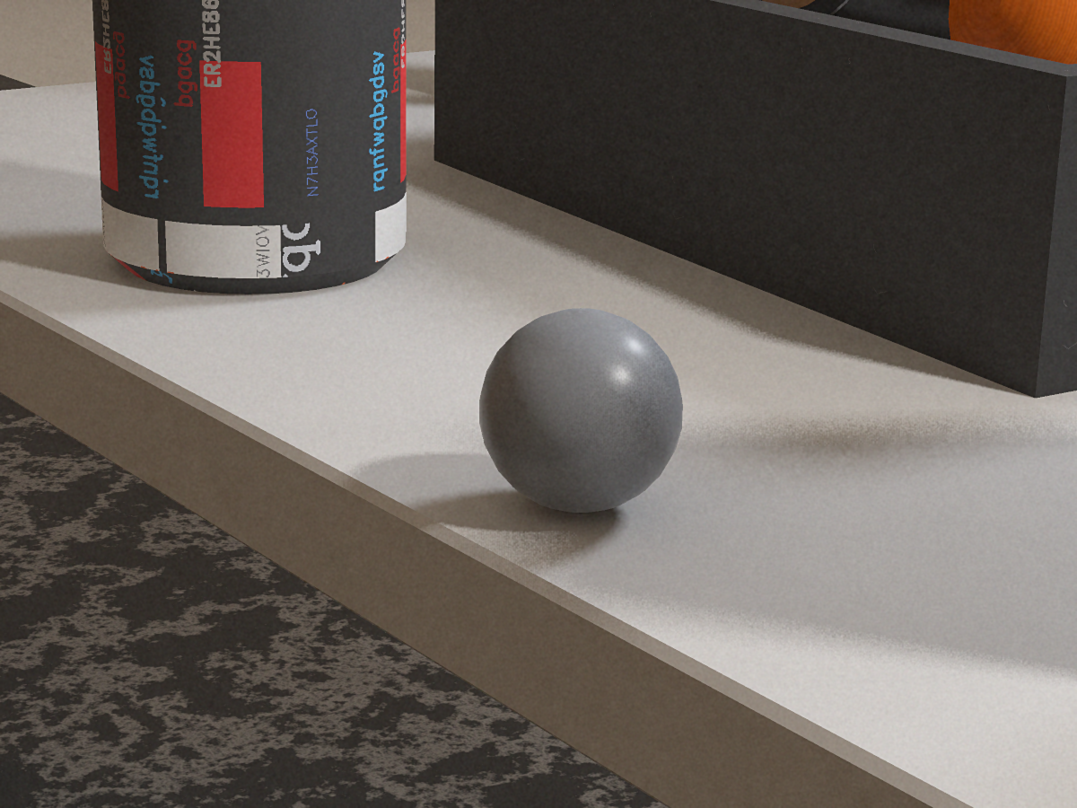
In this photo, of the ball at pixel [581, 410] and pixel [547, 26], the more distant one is pixel [547, 26].
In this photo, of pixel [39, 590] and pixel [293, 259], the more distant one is pixel [39, 590].
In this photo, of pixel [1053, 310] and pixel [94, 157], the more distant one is pixel [94, 157].
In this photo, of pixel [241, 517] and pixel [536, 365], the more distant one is pixel [241, 517].
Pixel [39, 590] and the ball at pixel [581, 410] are 197.8cm apart.
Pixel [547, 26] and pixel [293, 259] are 14.4cm apart.
